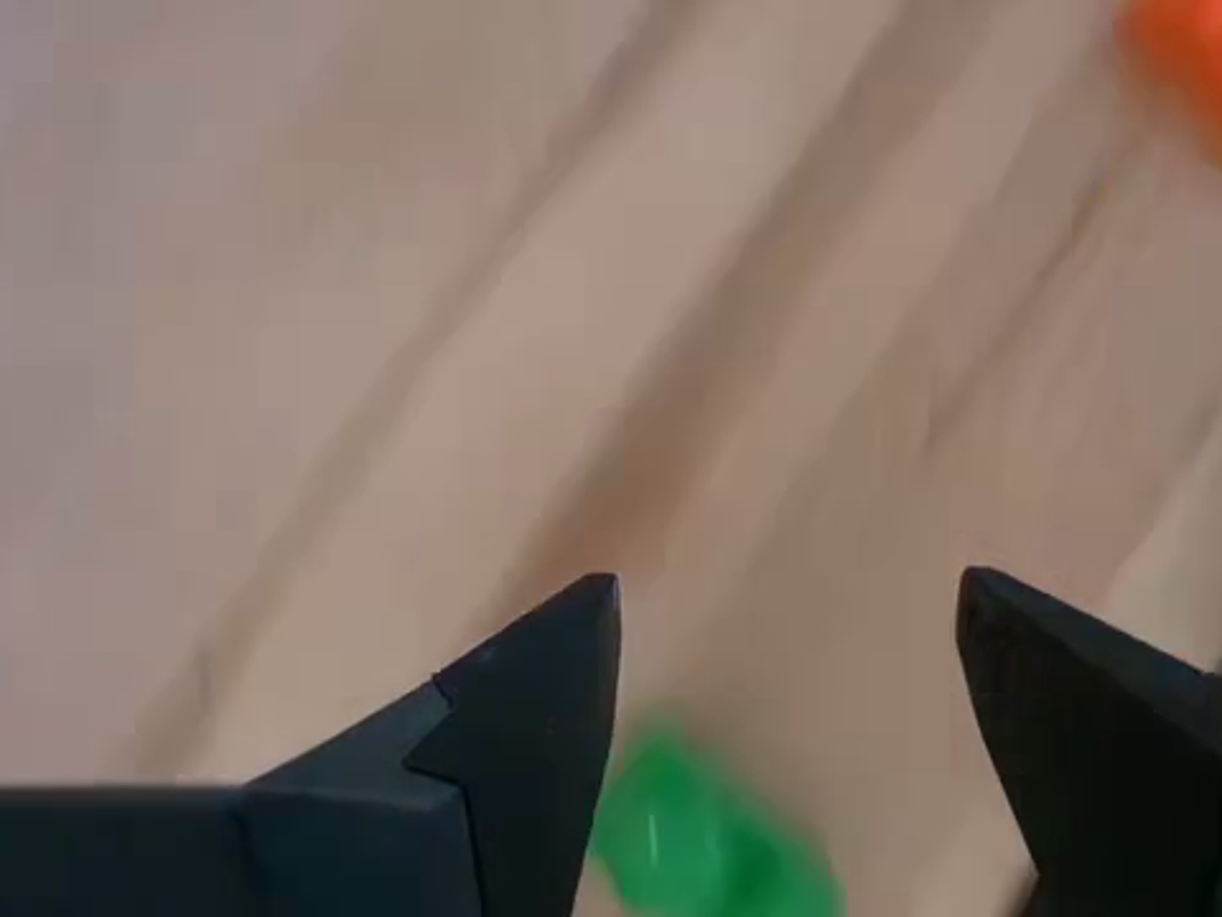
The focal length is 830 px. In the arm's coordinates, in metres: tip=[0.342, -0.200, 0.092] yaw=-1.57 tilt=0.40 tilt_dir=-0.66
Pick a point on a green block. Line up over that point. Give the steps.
Green block: at (703, 829)
Spot straight below the gripper: (657, 531)
Gap right in the image ≈ 0.006 m
Gap up in the image ≈ -0.063 m
Image right, in the arm's axes = (cos(yaw), sin(yaw)) = (cos(-1.57), sin(-1.57)) = (0.001, -1.000)
Image up, in the arm's axes = (-sin(yaw), cos(yaw)) = (1.000, 0.001)
Move = gap right × image right + gap up × image up = 0.006 × (0.001, -1.000) + (-0.063) × (1.000, 0.001) = (-0.063, -0.006) m
New position = tip + move = (0.342, -0.200) + (-0.063, -0.006) = (0.279, -0.206) m
Length of the move = √((-0.063)² + (-0.006)²) = 0.063 m
Lined up already (within 0.02 m)? 0.063 ≥ 0.02, so no
